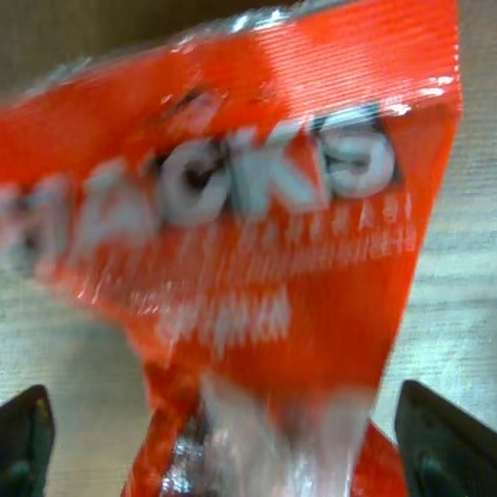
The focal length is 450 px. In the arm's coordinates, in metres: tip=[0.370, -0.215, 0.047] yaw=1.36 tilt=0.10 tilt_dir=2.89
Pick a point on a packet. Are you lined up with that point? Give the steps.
Packet: at (200, 185)
Where the gripper would land: (224, 293)
Offset right in the image ≈ -0.005 m
Offset up in the image ≈ 0.043 m
Image right, in the arm's axes = (cos(yaw), sin(yaw)) = (cos(1.36), sin(1.36)) = (0.209, 0.978)
Image up, in the arm's axes = (-sin(yaw), cos(yaw)) = (-0.978, 0.209)
Move = offset right * image right + offset up * image up = -0.005 * (0.209, 0.978) + 0.043 * (-0.978, 0.209) = (-0.043, 0.004) m
Target = tip + move = (0.370, -0.215) + (-0.043, 0.004) = (0.327, -0.211) m
Distance to move = sqrt((-0.043)^2 + 0.004^2) = 0.043 m
Lined up (within 0.02 m)? 0.043 >= 0.02, so no
